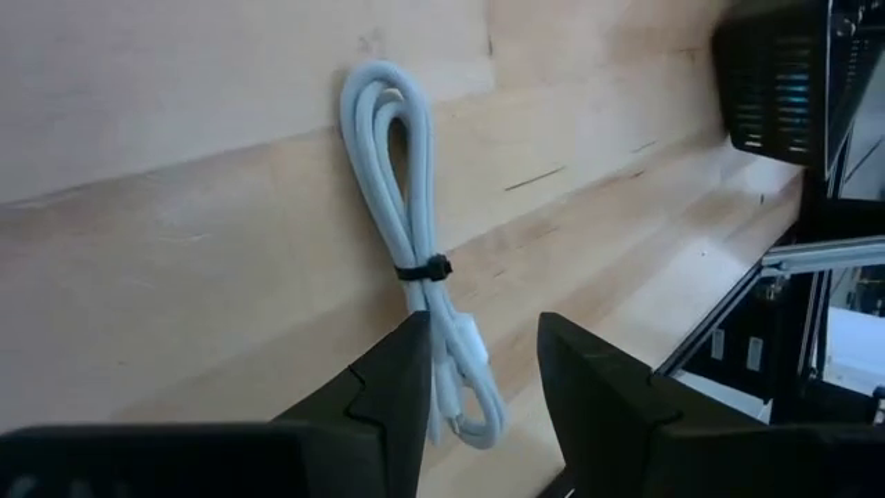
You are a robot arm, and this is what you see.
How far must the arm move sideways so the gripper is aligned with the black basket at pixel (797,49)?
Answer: right by 6.4 inches
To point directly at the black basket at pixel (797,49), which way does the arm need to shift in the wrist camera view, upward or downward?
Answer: up
